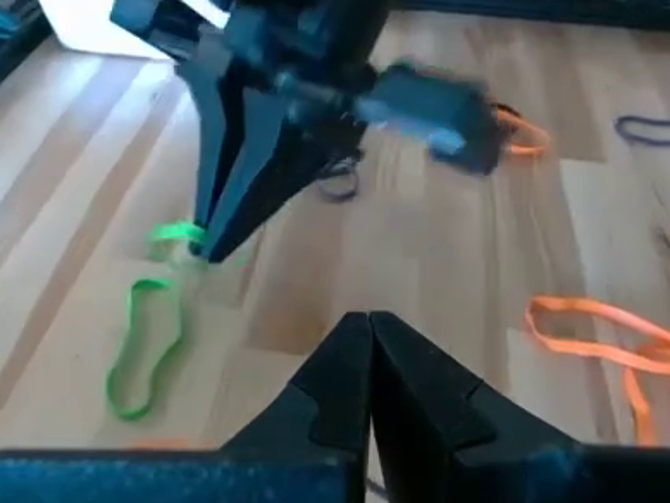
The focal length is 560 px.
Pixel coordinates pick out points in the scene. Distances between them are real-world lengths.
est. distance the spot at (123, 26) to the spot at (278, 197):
11 cm
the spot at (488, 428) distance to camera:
6 cm
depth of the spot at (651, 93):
42 cm
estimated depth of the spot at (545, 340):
27 cm
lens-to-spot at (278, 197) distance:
24 cm
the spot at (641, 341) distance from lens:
27 cm
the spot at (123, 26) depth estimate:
25 cm
